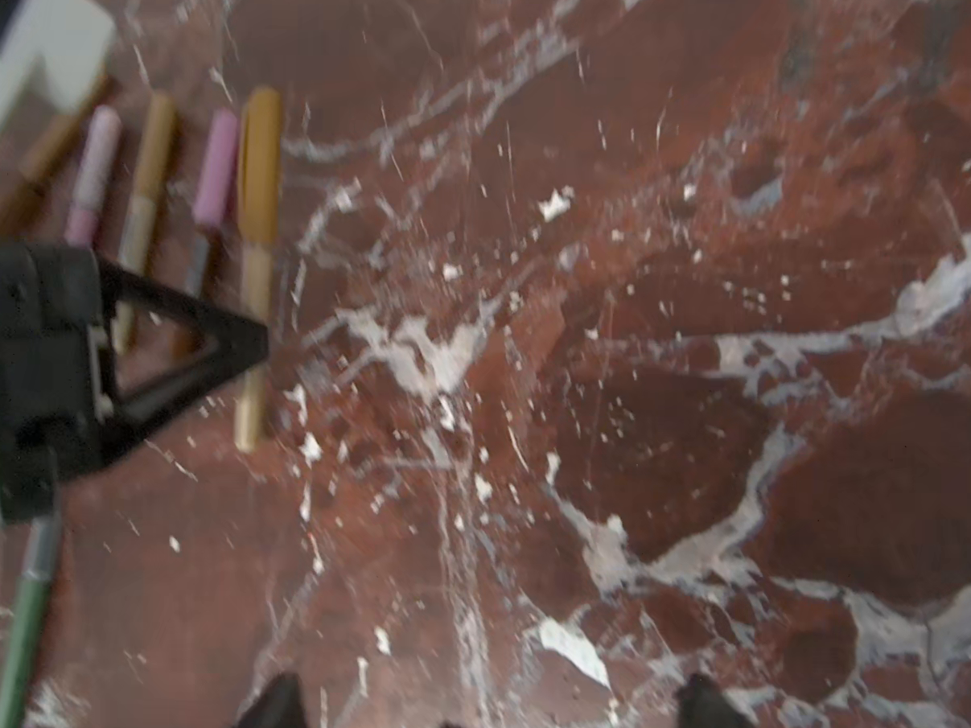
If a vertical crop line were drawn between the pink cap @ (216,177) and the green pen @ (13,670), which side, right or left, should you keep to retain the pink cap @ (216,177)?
right
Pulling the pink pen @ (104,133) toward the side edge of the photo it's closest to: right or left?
left
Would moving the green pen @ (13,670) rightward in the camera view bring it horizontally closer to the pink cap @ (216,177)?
yes
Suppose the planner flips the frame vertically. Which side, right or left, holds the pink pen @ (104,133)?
left
